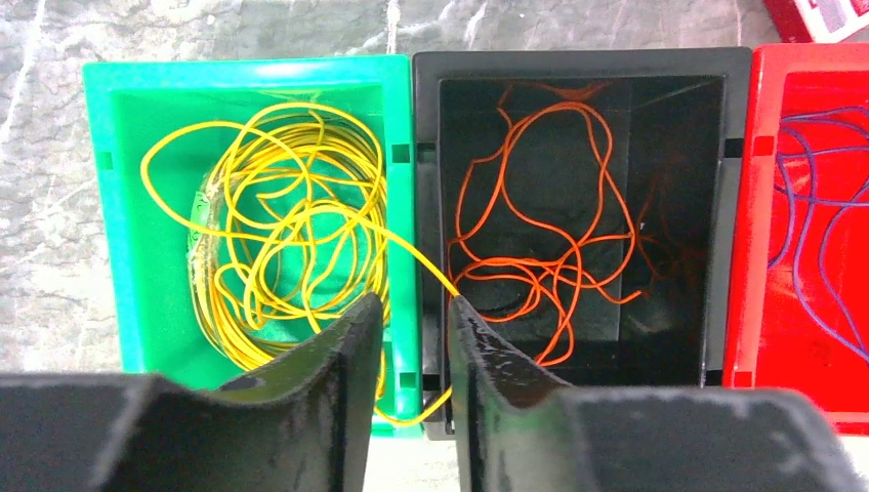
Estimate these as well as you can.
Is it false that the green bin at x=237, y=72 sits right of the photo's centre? Yes.
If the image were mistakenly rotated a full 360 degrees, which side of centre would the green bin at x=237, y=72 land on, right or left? Left.
